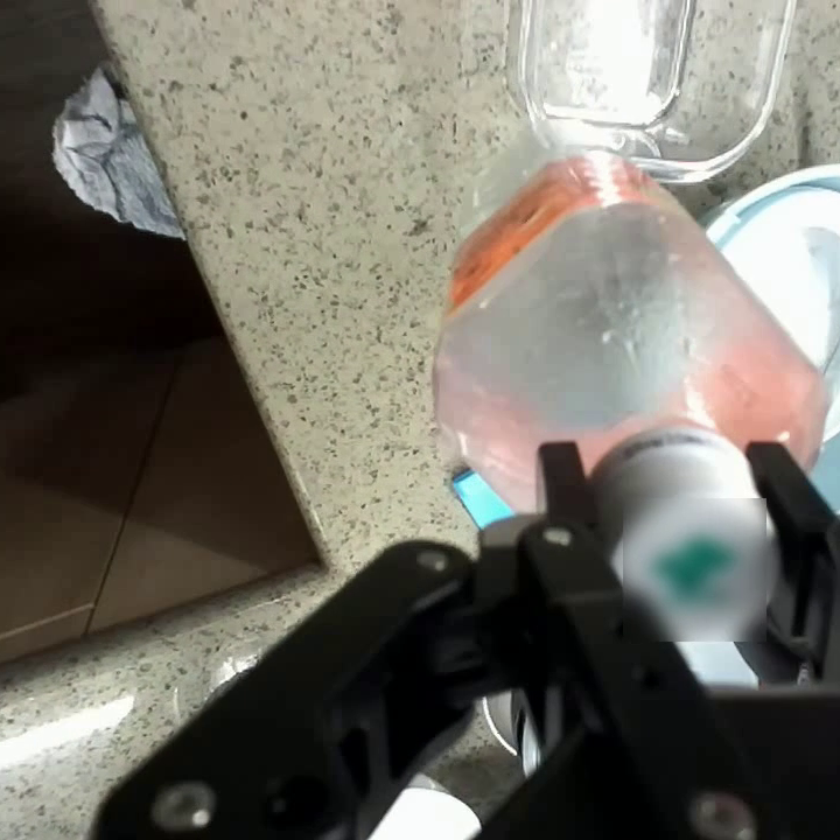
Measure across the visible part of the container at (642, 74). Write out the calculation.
Physical size ≈ 16.1 cm
Opposite edges: (512, 91), (776, 91)
Size in pixels = 776 − 512 = 264 px
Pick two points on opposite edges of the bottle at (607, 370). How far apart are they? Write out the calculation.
Physical size ≈ 7.3 cm
Opposite edges: (481, 473), (732, 270)
Size in pixels = √((732 − 481)² + (473 − 270)²) = 323 px
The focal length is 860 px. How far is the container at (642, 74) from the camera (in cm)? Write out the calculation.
Distance = focal length × physical size / size in pixels = 860 × 16.1 / 264 = 52.4 cm
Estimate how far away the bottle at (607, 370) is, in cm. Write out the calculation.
Distance = focal length × physical size / size in pixels = 860 × 7.3 / 323 = 19.4 cm
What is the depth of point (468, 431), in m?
0.201
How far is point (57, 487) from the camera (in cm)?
87.3
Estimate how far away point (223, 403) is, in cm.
98.6
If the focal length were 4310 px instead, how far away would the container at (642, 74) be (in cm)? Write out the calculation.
Distance = focal length × physical size / size in pixels = 4310 × 16.1 / 264 = 262.8 cm
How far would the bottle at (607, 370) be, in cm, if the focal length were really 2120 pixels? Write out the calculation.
Distance = focal length × physical size / size in pixels = 2120 × 7.3 / 323 = 47.9 cm
